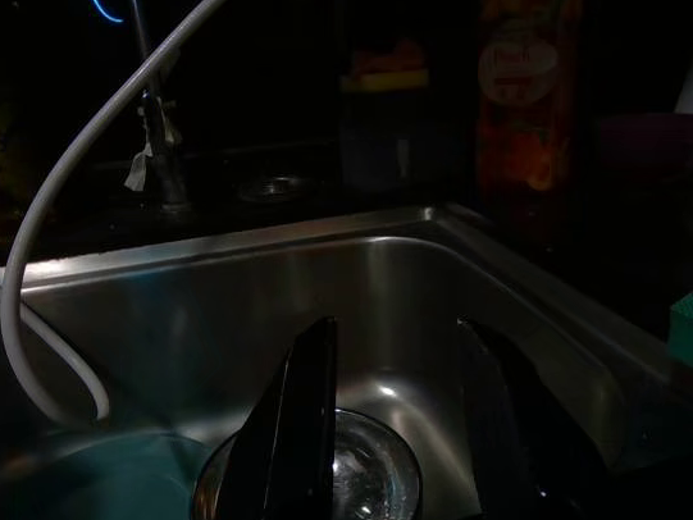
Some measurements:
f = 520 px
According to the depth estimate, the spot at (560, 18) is 44.9 cm from the camera.
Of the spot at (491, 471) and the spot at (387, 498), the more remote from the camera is the spot at (387, 498).
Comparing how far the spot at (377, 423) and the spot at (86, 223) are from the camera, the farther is the spot at (86, 223).
